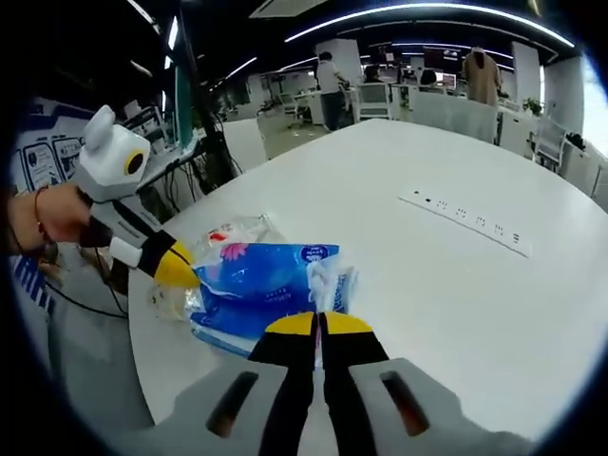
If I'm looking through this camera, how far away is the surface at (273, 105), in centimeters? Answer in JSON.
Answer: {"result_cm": 469.4}
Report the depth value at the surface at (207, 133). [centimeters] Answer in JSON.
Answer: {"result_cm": 55.0}
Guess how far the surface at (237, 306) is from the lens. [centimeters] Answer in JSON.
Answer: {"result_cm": 14.9}
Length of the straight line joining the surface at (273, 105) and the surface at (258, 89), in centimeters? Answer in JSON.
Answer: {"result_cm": 64.6}
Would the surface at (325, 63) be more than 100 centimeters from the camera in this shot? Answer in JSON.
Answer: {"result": true}
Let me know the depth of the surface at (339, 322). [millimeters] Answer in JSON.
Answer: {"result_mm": 91}
